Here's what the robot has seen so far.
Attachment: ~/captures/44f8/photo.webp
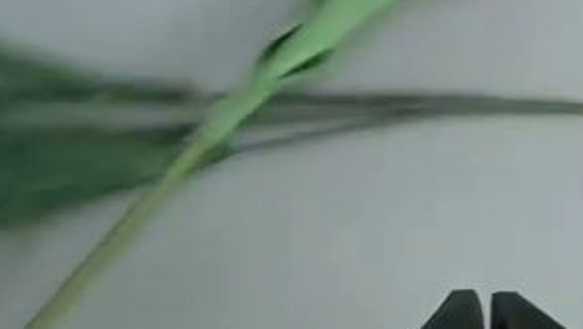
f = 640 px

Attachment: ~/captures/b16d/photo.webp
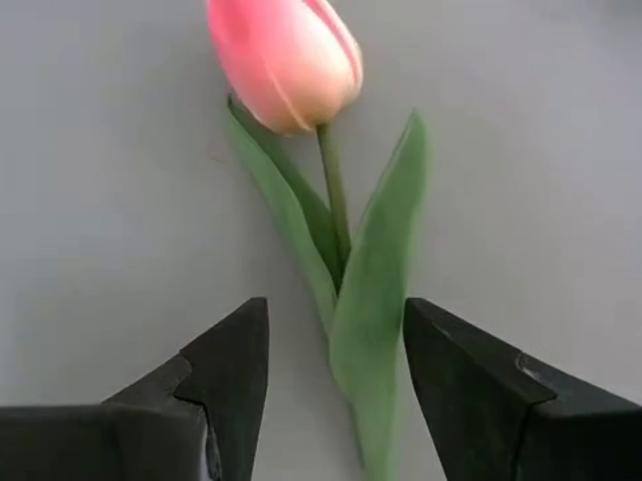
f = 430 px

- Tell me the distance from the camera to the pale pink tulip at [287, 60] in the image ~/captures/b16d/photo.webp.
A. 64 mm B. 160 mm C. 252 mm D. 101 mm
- D.
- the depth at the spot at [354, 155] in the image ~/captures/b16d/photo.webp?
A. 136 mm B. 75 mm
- A.
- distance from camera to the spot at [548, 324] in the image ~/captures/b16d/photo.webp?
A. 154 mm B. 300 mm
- A.
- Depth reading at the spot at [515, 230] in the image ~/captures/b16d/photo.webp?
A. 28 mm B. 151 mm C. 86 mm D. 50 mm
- B.
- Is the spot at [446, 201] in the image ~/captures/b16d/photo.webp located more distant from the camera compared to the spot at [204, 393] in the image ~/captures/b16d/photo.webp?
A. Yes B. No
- A.
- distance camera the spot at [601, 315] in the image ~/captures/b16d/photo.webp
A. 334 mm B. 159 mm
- B.
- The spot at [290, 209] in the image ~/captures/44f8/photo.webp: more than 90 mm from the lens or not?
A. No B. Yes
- B.
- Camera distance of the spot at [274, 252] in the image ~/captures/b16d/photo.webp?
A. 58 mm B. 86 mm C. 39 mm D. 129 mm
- D.
